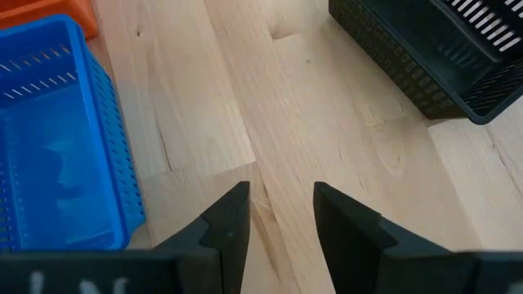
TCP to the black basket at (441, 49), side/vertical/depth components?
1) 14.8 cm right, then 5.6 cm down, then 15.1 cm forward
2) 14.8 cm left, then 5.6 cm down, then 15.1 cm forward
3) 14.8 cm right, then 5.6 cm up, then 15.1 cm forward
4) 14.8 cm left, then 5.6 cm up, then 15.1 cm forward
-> 3) 14.8 cm right, then 5.6 cm up, then 15.1 cm forward
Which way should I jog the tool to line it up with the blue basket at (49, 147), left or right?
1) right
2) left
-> 2) left
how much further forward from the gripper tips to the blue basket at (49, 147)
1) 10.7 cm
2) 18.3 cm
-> 1) 10.7 cm
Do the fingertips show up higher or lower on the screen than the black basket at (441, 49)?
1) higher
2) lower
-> 2) lower
